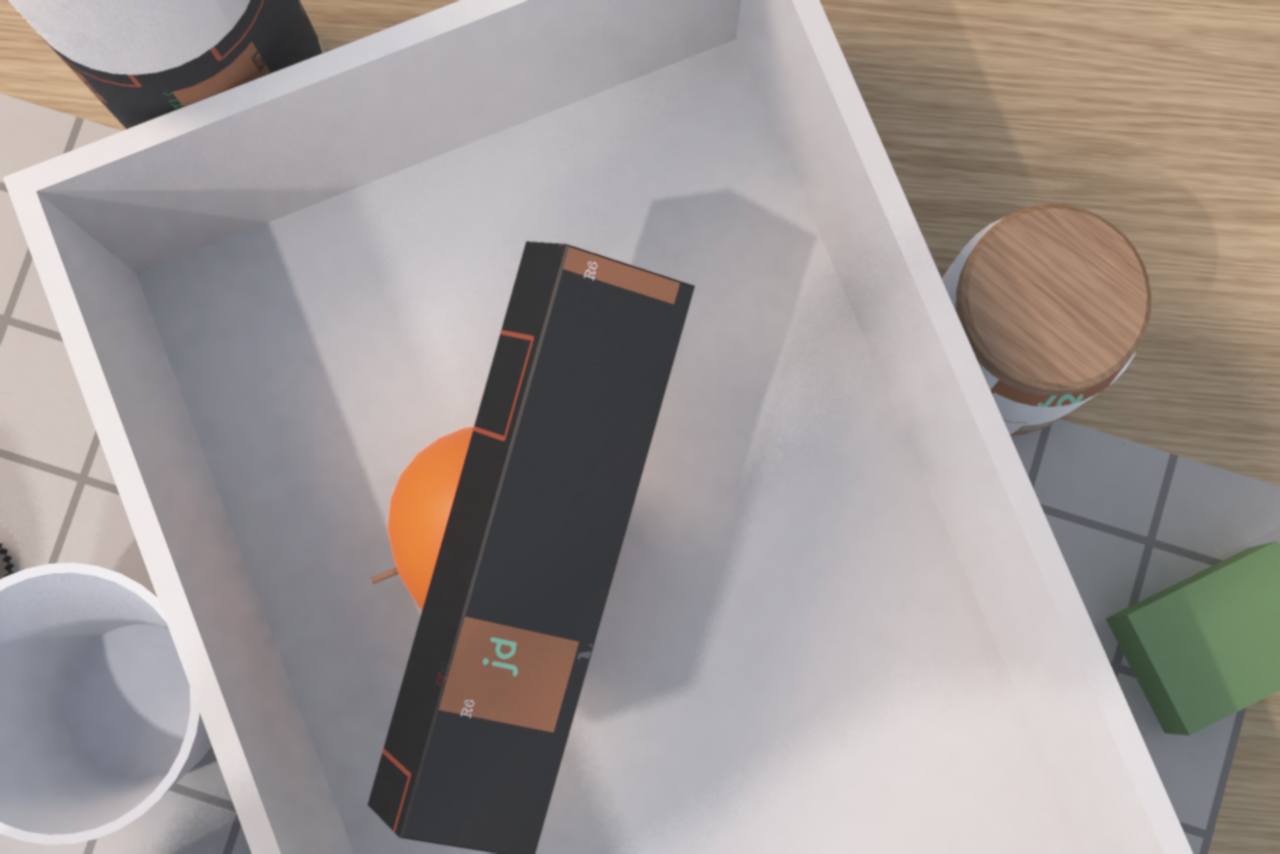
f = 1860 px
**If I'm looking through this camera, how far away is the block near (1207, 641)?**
About 65.1 centimeters

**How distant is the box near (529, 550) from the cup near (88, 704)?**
About 20.4 centimeters

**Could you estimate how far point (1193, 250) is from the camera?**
About 70.4 centimeters

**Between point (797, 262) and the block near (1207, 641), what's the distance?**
About 20.1 centimeters

